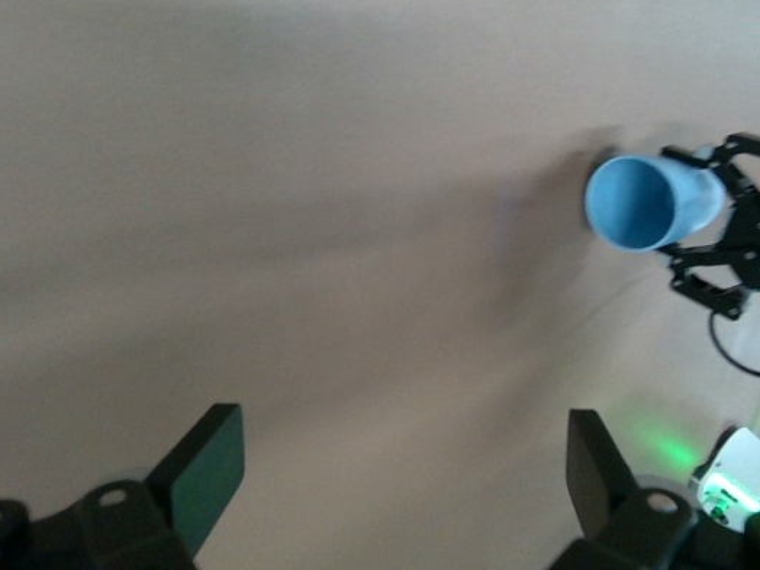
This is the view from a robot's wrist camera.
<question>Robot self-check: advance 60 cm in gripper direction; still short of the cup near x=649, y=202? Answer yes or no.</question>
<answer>no</answer>
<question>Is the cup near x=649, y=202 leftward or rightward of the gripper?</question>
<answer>right</answer>
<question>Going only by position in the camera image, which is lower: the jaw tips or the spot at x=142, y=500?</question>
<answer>the spot at x=142, y=500</answer>
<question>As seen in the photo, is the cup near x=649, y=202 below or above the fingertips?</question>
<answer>above</answer>
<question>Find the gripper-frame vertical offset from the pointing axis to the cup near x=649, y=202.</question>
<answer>up by 5.6 cm</answer>
